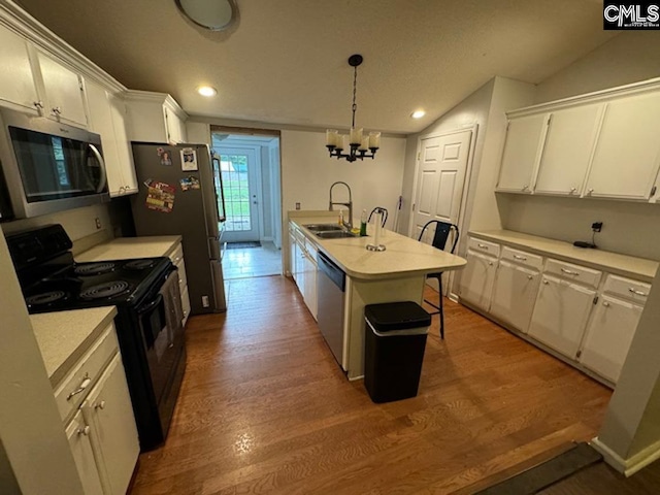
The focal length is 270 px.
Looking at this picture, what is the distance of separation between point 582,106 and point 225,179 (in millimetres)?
5699

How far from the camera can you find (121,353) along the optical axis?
4.20ft

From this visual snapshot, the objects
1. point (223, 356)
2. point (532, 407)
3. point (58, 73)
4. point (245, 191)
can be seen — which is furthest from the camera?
point (245, 191)

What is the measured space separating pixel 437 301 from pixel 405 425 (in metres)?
1.97

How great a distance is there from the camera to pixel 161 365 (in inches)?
61.0

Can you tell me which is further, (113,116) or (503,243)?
(503,243)

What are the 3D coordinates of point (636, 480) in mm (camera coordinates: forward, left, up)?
(1386, -1583, -1200)

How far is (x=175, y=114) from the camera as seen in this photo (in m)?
2.84

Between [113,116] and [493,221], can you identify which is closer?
[113,116]

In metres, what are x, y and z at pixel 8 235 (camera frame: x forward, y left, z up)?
(1.39, 1.66, 0.06)

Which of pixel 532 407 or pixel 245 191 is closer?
pixel 532 407

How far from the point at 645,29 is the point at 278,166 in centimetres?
369

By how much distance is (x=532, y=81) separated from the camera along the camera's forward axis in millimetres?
2855

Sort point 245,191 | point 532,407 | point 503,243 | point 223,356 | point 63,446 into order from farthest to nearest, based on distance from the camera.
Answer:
point 245,191, point 503,243, point 223,356, point 532,407, point 63,446

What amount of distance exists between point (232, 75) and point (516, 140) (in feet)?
9.56

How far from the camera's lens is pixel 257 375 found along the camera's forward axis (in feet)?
6.84

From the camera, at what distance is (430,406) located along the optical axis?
1.85 metres

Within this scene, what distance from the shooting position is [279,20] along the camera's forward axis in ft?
6.43

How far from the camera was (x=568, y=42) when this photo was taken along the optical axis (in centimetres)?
233

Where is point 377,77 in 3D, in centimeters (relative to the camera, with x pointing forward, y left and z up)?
(264, -47, 167)

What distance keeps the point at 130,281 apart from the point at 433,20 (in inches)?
107

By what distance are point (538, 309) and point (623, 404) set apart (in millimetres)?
1149

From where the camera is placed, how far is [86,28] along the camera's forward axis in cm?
191
